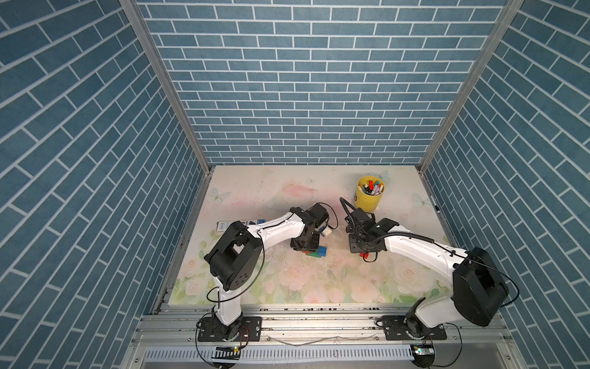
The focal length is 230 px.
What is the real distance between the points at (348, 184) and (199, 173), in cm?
79.4
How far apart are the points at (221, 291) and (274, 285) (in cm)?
33.8
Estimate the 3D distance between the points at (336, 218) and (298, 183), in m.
0.407
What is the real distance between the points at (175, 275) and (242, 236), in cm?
56.0
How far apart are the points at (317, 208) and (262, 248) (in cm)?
30.6
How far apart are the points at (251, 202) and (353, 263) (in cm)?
54.2
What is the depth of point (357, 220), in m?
0.693
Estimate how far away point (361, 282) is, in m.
0.857
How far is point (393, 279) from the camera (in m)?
0.864
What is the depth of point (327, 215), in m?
0.778
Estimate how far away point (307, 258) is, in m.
0.910
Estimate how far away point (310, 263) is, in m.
0.899
